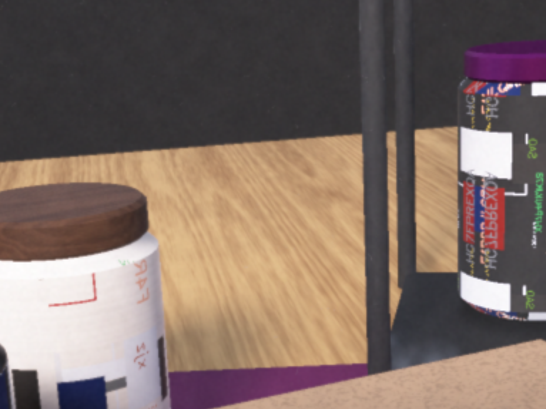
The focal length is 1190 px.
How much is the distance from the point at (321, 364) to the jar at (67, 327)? around 8.7in
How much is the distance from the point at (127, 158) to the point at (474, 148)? around 26.3in
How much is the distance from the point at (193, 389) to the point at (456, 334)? around 5.6in
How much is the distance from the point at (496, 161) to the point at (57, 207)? around 10.5in
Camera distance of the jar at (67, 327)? around 17.0in
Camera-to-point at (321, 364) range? around 24.6in
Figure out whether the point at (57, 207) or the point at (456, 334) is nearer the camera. the point at (57, 207)
